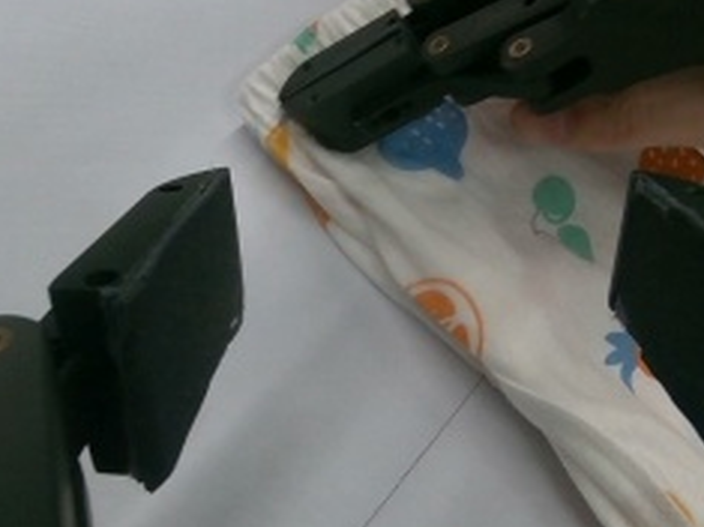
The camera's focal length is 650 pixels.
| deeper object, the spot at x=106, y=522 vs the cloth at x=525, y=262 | The cloth at x=525, y=262 |
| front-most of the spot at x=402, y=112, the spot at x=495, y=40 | The spot at x=495, y=40 |
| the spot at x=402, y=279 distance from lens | 18.0 cm |
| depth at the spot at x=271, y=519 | 14.7 cm |
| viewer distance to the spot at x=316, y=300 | 17.8 cm |
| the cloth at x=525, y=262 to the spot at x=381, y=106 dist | 6.2 cm |
